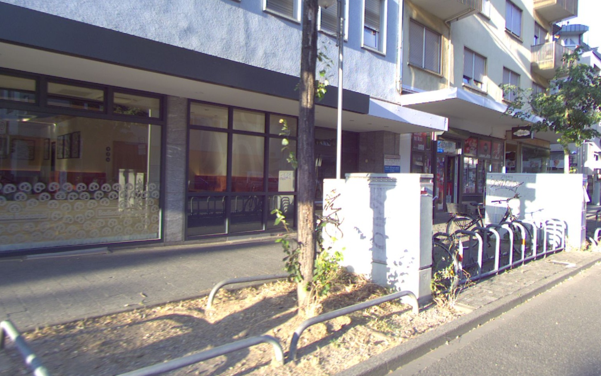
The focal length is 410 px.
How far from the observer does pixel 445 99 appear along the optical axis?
41.6 feet

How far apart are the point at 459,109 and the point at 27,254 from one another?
527 inches

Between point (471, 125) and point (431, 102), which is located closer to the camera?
point (431, 102)

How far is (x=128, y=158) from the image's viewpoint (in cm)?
1182

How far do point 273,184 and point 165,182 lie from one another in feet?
11.4

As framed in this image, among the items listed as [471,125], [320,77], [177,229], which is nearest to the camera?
[320,77]

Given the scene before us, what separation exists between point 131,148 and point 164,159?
200 inches

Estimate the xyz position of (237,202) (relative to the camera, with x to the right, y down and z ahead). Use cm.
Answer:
(-137, 29, 891)

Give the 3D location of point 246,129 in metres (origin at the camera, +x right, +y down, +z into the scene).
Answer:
(-1.19, -1.23, 8.88)

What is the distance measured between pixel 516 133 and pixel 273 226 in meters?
12.7

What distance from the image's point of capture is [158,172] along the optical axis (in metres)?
7.87

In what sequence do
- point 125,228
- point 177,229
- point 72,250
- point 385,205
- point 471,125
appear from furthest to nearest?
point 471,125 > point 177,229 > point 125,228 > point 72,250 > point 385,205

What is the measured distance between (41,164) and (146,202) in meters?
10.2

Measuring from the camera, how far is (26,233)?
6.15 metres

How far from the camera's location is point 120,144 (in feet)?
38.2

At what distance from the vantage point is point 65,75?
6300 millimetres

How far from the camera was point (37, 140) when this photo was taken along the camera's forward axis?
14995mm

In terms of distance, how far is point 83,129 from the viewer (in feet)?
35.9

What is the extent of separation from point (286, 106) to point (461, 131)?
8.79m

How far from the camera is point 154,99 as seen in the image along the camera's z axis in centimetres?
800

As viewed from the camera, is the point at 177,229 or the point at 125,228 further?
the point at 177,229

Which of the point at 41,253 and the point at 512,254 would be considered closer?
the point at 41,253

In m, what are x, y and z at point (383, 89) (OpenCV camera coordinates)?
(2.48, -2.84, 12.39)
